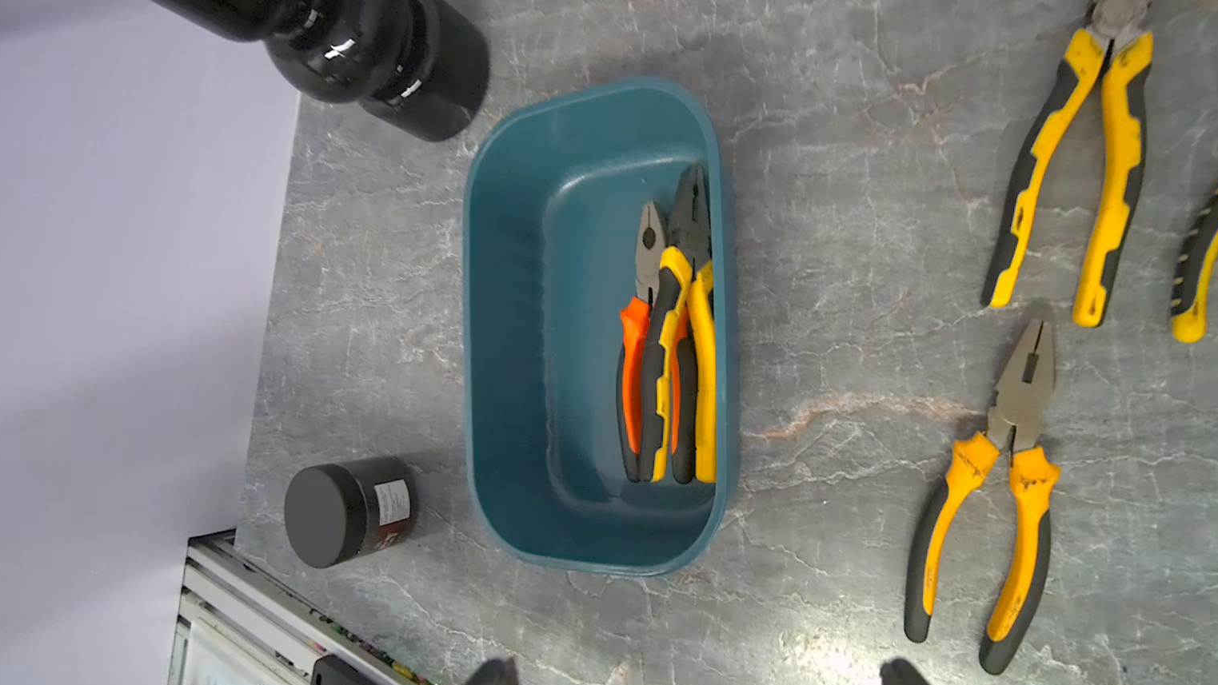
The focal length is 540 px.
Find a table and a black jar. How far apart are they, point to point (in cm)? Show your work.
Table: pixel (832, 437), depth: about 30.8 cm
Black jar: pixel (350, 514), depth: about 37.7 cm
Gap in the image plane: about 32.5 cm
Depth gap = 37.7 - 30.8 = 6.9 cm
Total distance = sqrt(gap in the image plane^2 + depth gap^2) = sqrt(32.5^2 + 6.9^2) = 33.2 cm
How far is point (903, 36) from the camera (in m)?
0.29
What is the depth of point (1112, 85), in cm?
24.9
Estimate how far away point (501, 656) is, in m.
0.40
